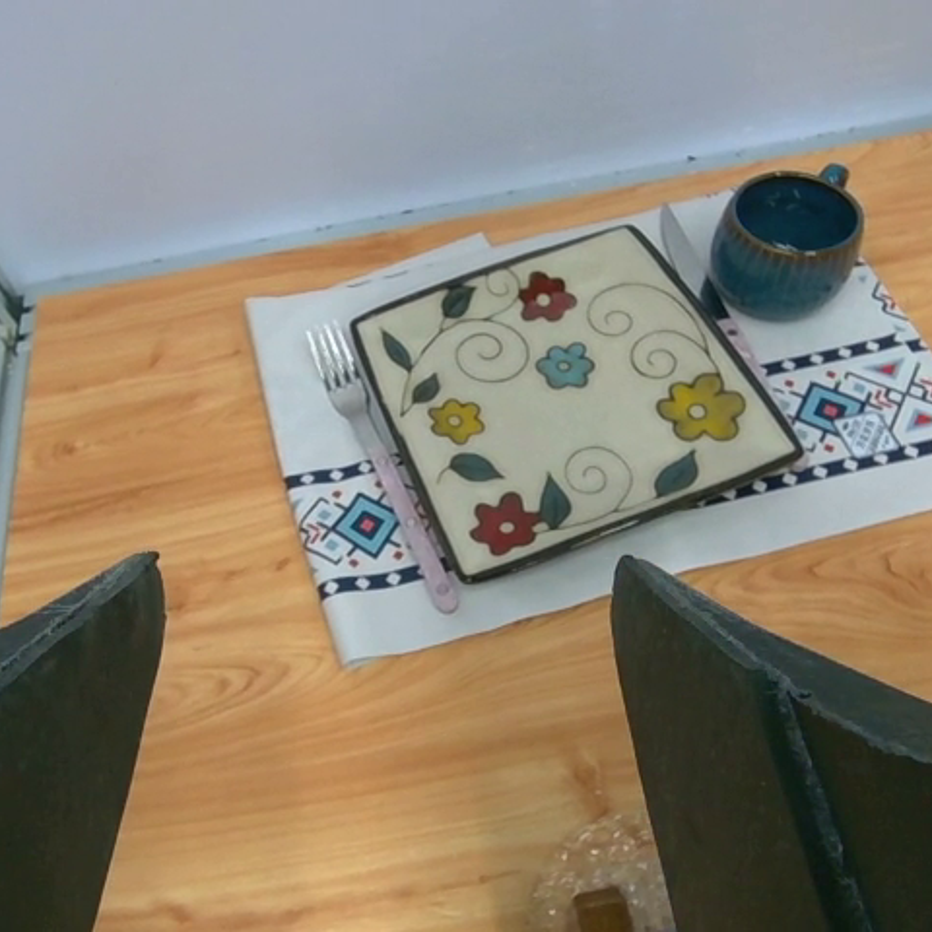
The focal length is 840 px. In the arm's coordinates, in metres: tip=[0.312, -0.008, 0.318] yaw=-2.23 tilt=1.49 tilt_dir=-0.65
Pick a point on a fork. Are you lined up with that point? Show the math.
Fork: pixel (329, 344)
Where the gripper would land, going straight down: (483, 871)
Offset right in the picture ≈ -0.084 m
Offset up in the picture ≈ 0.325 m
Picture right, in the arm's axes = (cos(yaw), sin(yaw)) = (cos(-2.23), sin(-2.23)) = (-0.612, -0.790)
Picture up, in the arm's axes = (-sin(yaw), cos(yaw)) = (0.790, -0.612)
Move = offset right × picture right + offset up × picture up = -0.084 × (-0.612, -0.790) + 0.325 × (0.790, -0.612) = (0.308, -0.133) m
Target = tip + move = (0.312, -0.008) + (0.308, -0.133) = (0.620, -0.141) m
Length of the move = √(0.308² + (-0.133)²) = 0.335 m
Lined up (within 0.02 m)? 0.335 ≥ 0.02, so no
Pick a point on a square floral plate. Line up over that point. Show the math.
Square floral plate: pixel (575, 406)
Where the gripper would land, going straight down: (483, 871)
Offset right in the picture ≈ 0.073 m
Offset up in the picture ≈ 0.259 m
Picture right, in the arm's axes = (cos(yaw), sin(yaw)) = (cos(-2.23), sin(-2.23)) = (-0.612, -0.790)
Picture up, in the arm's axes = (-sin(yaw), cos(yaw)) = (0.790, -0.612)
Move = offset right × picture right + offset up × picture up = 0.073 × (-0.612, -0.790) + 0.259 × (0.790, -0.612) = (0.160, -0.216) m
Target = tip + move = (0.312, -0.008) + (0.160, -0.216) = (0.472, -0.224) m
Length of the move = √(0.160² + (-0.216)²) = 0.269 m
Lined up already (within 0.02 m)? 0.269 ≥ 0.02, so no
